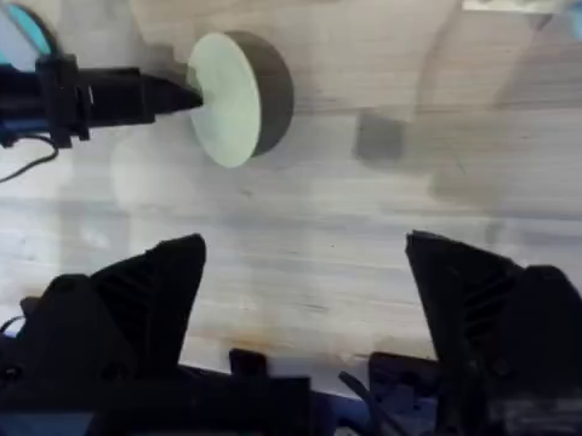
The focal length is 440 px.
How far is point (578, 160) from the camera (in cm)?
33.3
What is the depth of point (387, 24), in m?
0.346
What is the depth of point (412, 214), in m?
0.392
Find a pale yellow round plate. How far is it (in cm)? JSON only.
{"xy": [228, 116], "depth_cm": 39.2}
